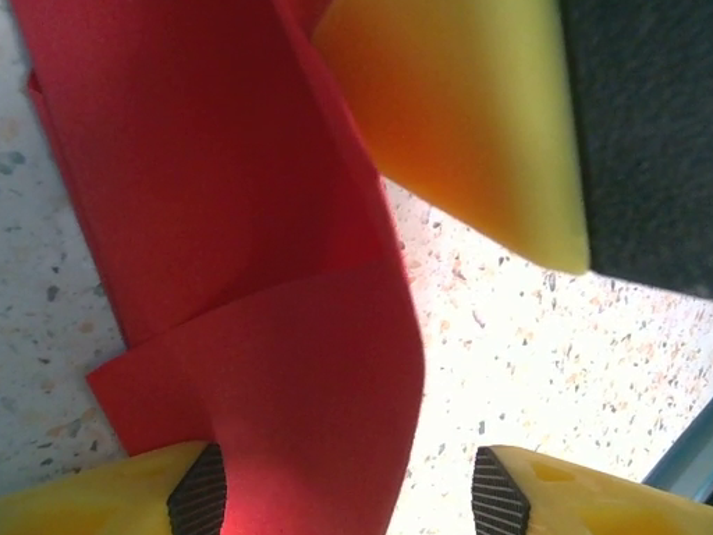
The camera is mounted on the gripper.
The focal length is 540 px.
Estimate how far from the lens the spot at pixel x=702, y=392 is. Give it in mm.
210 mm
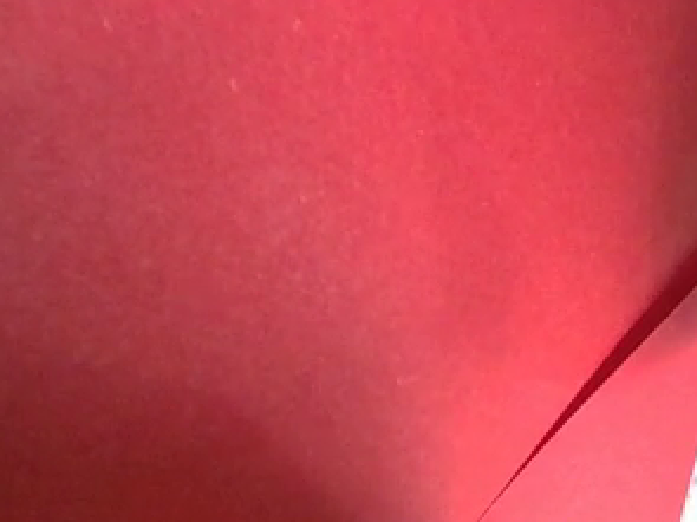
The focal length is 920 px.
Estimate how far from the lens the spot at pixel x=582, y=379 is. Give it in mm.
105 mm
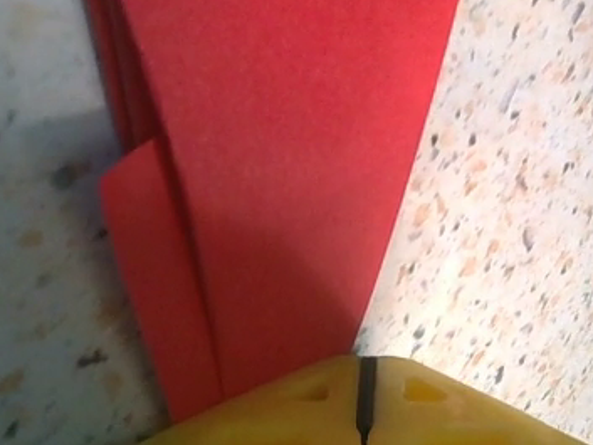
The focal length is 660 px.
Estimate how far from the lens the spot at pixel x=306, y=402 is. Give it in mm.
79 mm
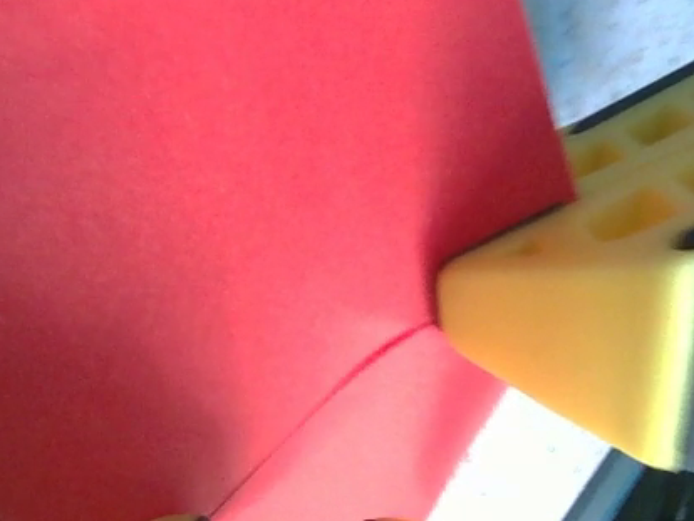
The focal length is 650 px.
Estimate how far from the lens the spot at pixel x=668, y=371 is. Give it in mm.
87 mm
